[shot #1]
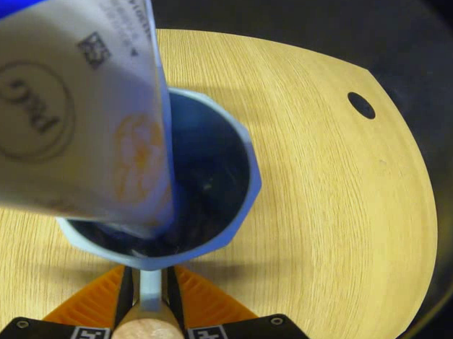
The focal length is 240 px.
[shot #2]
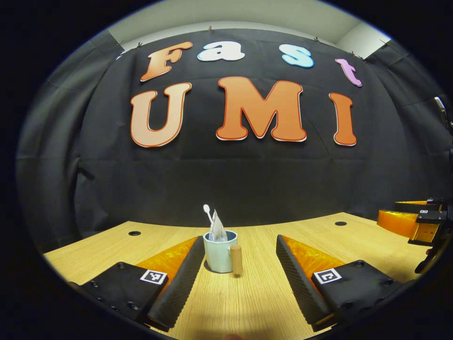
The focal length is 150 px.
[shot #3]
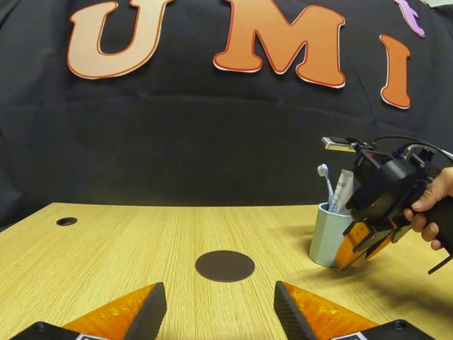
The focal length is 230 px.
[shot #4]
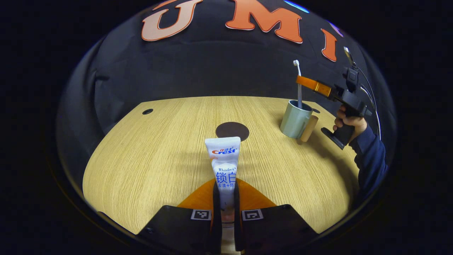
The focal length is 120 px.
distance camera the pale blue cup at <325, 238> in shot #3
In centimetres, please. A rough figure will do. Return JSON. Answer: {"value_cm": 34}
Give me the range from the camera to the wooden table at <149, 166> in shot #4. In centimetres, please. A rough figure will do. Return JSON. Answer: {"value_cm": 22}
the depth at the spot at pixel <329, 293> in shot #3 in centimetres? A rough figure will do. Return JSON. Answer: {"value_cm": 26}
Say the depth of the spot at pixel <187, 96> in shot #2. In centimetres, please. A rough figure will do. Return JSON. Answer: {"value_cm": 57}
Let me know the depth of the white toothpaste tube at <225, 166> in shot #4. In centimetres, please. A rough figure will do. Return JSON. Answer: {"value_cm": 11}
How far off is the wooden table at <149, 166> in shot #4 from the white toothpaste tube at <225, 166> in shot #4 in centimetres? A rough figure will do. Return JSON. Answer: {"value_cm": 23}
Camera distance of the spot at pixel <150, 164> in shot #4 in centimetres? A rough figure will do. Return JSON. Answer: {"value_cm": 22}
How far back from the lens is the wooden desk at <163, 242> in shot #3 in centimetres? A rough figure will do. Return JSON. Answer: {"value_cm": 41}
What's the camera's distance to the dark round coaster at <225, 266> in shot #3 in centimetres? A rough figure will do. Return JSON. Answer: {"value_cm": 34}
